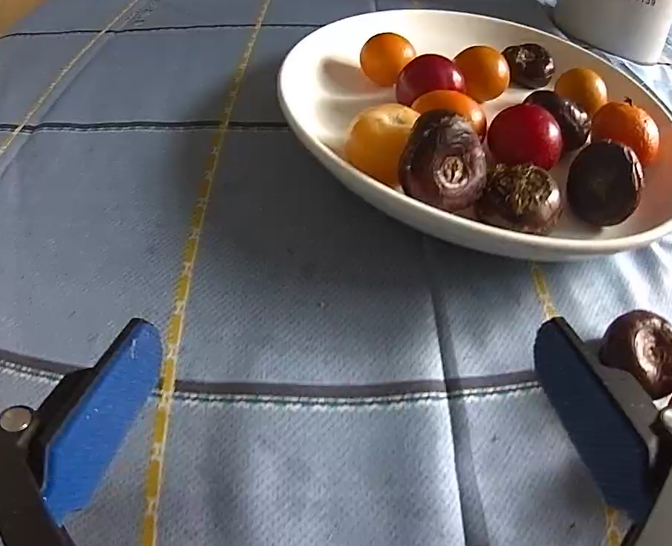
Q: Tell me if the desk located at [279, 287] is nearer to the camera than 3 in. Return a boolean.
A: False
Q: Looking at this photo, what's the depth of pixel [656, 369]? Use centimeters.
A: 14.8
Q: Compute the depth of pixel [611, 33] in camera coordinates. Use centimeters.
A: 36.3
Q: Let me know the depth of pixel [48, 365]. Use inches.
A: 6.3
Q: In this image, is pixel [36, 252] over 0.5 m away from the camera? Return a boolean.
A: False
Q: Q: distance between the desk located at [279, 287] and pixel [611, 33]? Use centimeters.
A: 43.0
